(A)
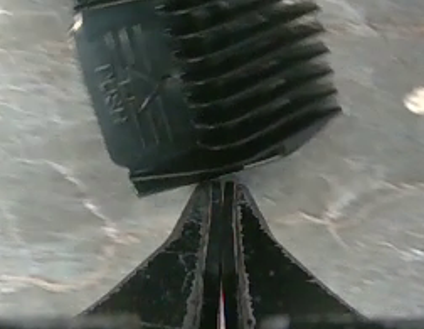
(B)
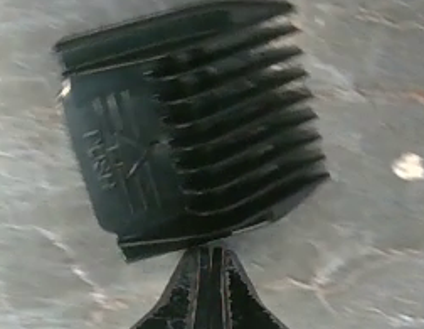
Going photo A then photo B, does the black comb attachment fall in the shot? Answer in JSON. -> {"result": "yes"}
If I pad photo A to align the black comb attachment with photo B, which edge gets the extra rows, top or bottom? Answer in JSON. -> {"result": "top"}
